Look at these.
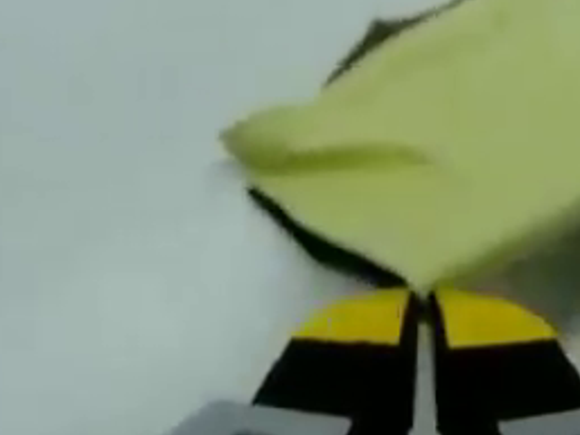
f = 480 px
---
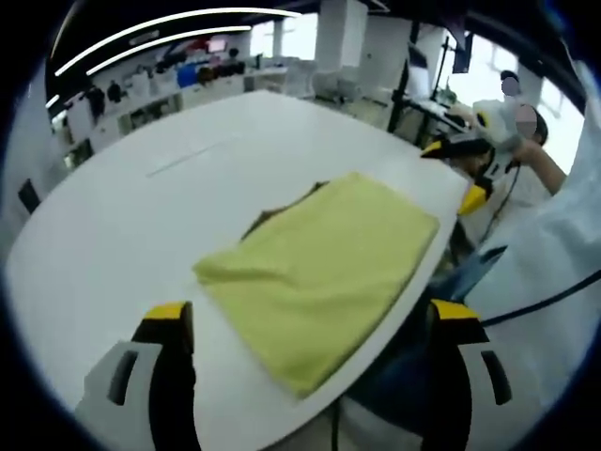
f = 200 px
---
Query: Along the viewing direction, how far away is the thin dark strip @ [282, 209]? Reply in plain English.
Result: I'd say 32.8 cm.
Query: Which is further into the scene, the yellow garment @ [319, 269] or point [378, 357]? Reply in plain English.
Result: The farther one is the yellow garment @ [319, 269].
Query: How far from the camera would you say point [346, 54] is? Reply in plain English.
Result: Roughly 291.6 cm from the viewpoint.
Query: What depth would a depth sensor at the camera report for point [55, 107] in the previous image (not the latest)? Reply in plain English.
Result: 30.0 cm from the camera.
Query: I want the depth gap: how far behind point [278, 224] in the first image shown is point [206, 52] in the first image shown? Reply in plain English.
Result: Looks like 5.1 cm.
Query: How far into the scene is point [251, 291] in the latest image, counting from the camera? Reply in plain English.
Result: About 22.6 cm from the camera.
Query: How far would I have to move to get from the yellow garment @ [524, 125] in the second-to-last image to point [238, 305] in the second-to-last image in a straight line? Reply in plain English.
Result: ~18.9 cm
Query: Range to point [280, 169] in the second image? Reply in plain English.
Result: I'd estimate 41.0 cm.
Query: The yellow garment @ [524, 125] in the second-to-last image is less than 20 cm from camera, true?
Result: nope
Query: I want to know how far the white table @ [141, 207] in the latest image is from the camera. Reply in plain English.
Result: About 30.4 cm.
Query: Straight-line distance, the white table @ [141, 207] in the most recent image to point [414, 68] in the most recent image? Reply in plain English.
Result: Estimated: 96.8 cm.
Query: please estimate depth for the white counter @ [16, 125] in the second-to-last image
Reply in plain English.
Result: It's 29.8 cm away.
